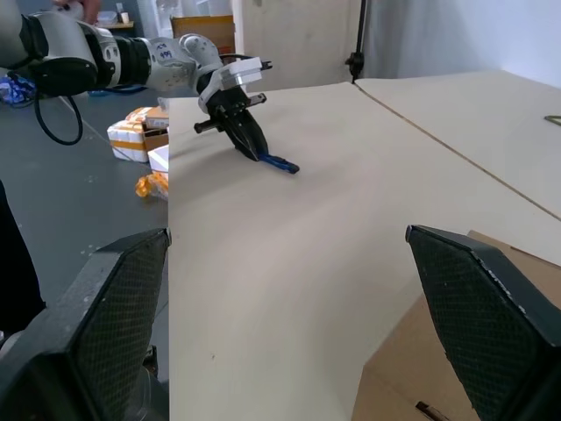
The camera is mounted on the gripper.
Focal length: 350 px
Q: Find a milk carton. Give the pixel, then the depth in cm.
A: I can't tell, because I don't see any milk carton.
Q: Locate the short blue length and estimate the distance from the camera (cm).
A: [279, 163], 45.0 centimeters
